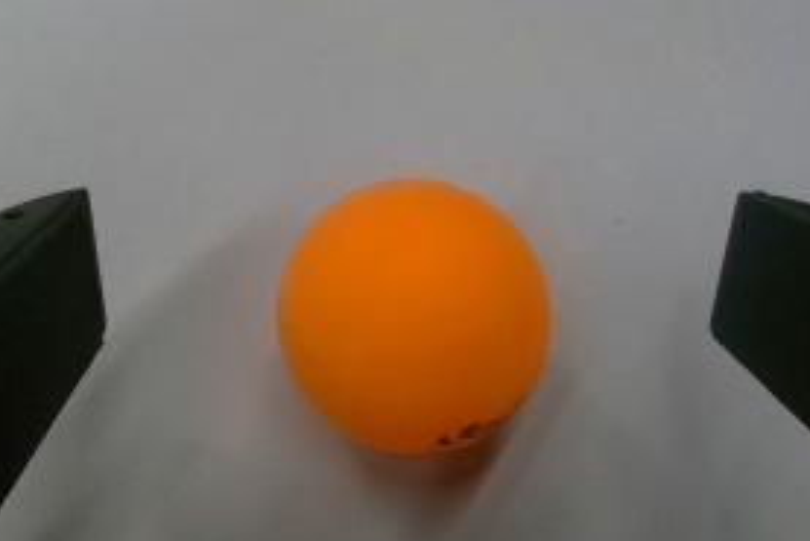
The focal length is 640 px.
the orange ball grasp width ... 3.8 centimeters
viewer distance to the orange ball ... 8.1 centimeters
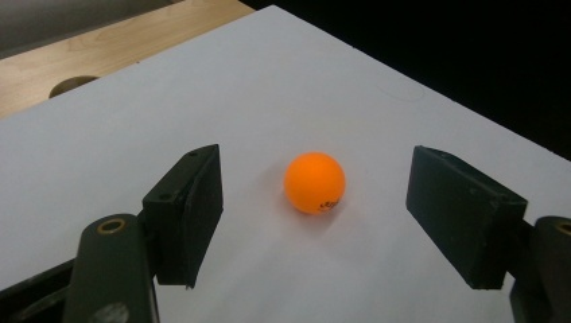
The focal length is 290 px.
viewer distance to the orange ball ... 17.8 centimeters
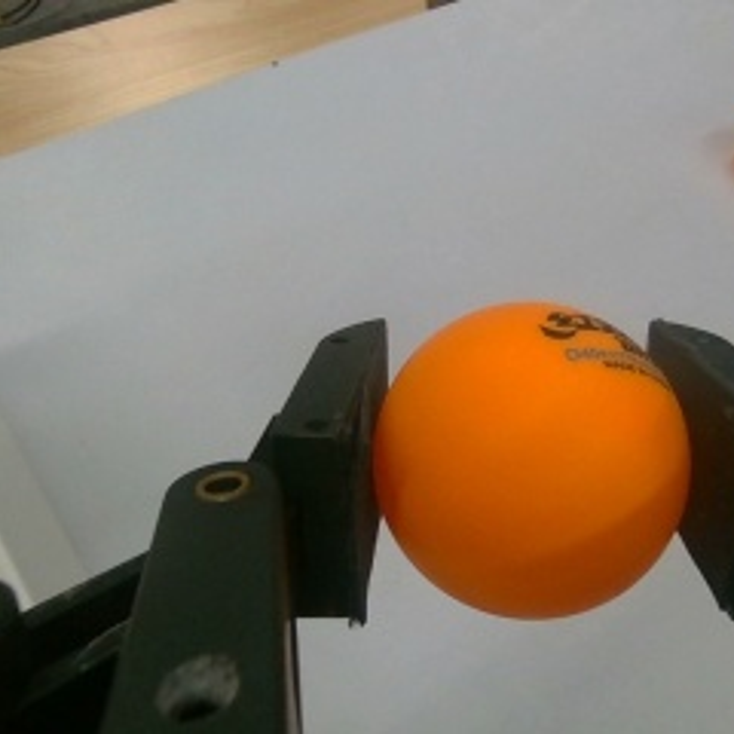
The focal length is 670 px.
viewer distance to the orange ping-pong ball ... 7.8 centimeters
